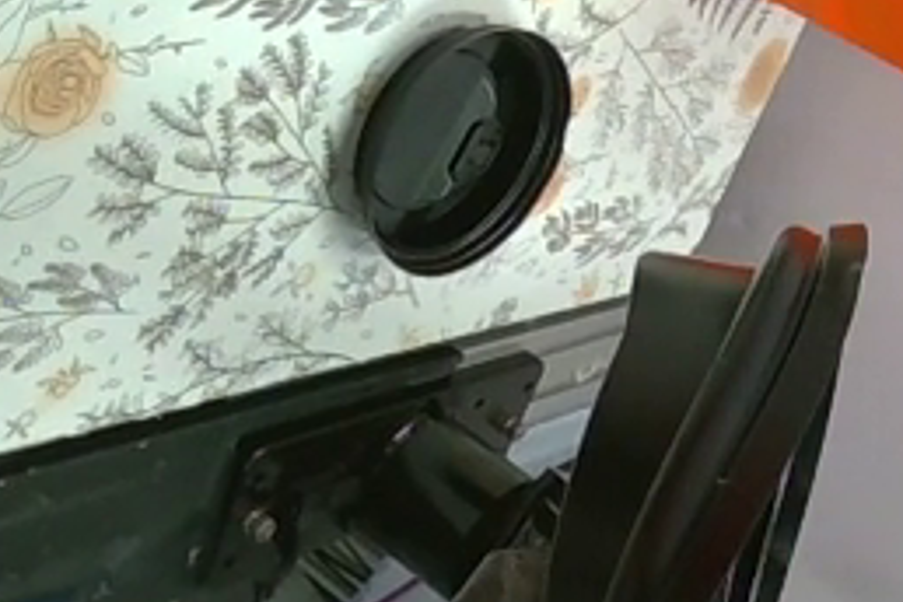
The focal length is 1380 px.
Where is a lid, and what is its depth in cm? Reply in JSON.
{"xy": [460, 145], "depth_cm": 47.9}
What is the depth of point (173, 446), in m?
0.461
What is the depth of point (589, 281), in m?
0.663
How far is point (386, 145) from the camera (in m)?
0.448
